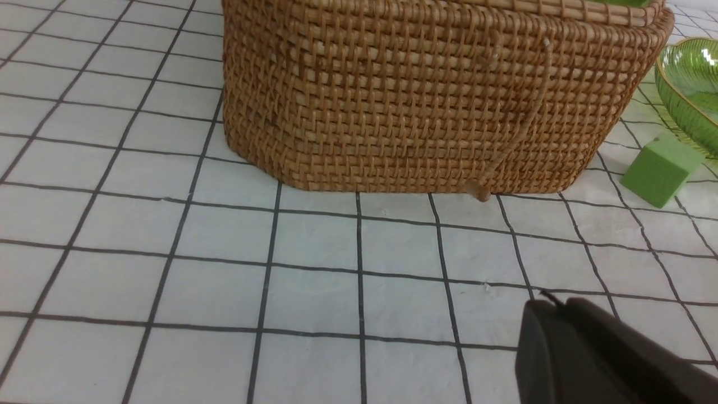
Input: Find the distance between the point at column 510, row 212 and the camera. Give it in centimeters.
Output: Depth: 34.0 centimeters.
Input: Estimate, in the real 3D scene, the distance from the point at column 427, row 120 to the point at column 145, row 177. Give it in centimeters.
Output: Roughly 17.2 centimeters in a straight line.
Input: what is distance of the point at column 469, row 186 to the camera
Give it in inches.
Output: Roughly 13.1 inches.
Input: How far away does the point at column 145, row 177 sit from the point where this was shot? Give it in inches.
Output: Around 12.1 inches.
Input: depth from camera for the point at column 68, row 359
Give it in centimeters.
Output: Close to 22.1 centimeters.
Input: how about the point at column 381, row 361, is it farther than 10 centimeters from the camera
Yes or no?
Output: yes
